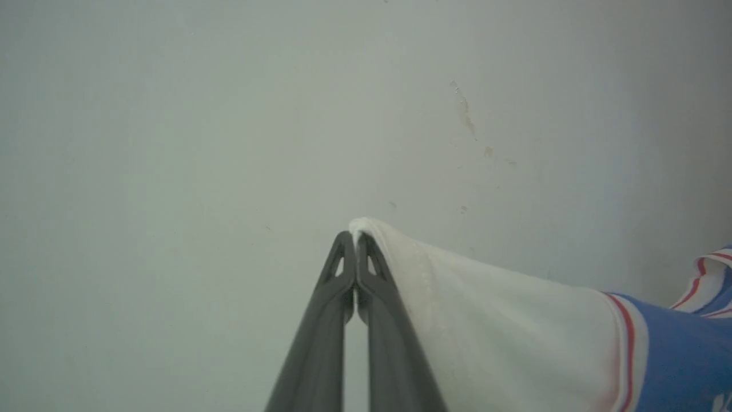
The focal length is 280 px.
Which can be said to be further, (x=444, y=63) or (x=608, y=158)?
(x=608, y=158)

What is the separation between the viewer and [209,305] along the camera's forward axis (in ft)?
1.110

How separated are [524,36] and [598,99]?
178mm

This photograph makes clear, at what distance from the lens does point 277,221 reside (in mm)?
332

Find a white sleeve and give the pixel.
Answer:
(486,320)

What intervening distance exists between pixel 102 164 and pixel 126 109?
0.073 metres

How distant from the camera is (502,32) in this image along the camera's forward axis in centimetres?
45.3

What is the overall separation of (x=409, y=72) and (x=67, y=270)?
0.514m

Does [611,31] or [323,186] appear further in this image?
[611,31]

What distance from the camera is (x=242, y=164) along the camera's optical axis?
1.092 ft

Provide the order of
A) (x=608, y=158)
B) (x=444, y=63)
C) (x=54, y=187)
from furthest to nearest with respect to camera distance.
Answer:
1. (x=608, y=158)
2. (x=444, y=63)
3. (x=54, y=187)

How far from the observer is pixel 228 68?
0.352m

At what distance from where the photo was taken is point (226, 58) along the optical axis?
1.164 ft

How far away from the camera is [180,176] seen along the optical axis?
333 millimetres

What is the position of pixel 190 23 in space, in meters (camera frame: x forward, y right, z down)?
(0.354, -0.220, -0.223)

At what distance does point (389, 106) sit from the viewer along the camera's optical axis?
407 mm

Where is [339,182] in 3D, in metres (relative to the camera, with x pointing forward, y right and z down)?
(0.371, -0.031, -0.020)

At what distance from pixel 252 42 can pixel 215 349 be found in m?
0.390
